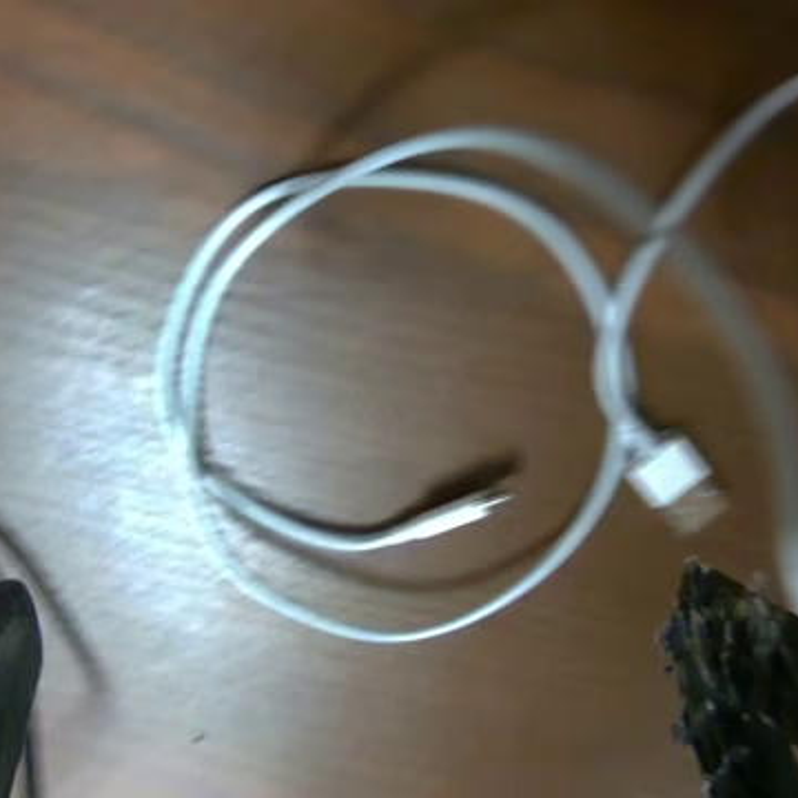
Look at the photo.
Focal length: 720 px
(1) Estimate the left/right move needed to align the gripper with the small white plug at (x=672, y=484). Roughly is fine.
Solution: 0.08 meters right
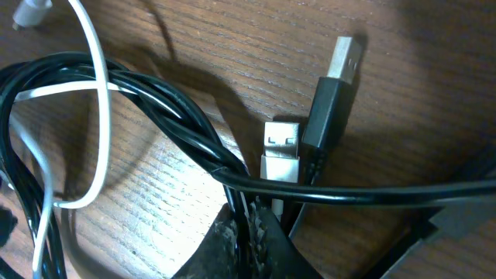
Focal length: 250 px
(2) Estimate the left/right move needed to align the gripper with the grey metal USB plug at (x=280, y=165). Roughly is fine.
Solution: 0.01 meters right
